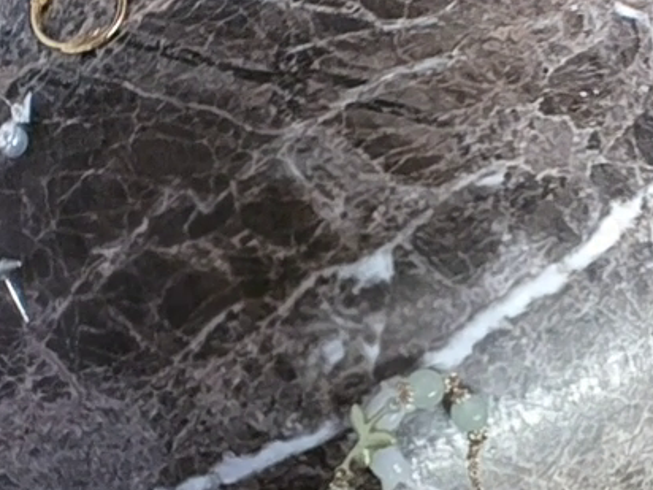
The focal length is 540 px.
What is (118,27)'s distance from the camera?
10.8cm

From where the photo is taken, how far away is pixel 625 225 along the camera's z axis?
0.383 ft

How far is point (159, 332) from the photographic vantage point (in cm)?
10.8

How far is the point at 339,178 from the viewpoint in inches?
4.39

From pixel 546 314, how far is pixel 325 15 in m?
0.08

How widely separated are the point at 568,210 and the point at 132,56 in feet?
0.34

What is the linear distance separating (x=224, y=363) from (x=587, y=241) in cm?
8.5

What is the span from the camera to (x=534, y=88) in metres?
0.12

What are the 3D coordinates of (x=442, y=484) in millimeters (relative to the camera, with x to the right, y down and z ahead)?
(26, 54, 113)

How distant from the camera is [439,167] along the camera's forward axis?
0.371ft

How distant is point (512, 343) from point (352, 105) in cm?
6.2

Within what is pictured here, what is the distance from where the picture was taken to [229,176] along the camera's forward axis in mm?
110

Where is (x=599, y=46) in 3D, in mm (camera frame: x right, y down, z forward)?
(67, -50, 117)

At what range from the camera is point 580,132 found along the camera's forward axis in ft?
0.38

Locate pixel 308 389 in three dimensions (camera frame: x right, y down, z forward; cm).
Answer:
(-0.4, 3.0, 11.1)

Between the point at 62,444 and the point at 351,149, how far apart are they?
0.298 ft

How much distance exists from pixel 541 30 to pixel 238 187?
0.08 metres

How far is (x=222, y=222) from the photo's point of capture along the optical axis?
0.360 feet
